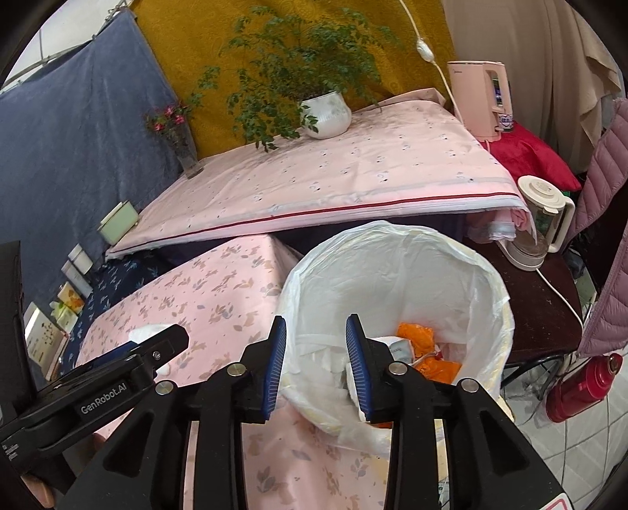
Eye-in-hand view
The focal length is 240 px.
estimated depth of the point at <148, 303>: 16.4 inches.
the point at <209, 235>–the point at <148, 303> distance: 7.9 inches.
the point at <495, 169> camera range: 11.5 inches.
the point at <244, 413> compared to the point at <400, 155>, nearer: The point at <244, 413>.
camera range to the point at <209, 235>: 19.3 inches.
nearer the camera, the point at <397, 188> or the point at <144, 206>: The point at <397, 188>.
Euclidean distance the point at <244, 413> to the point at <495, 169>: 17.1 inches.
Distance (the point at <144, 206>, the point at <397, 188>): 47.9 inches.
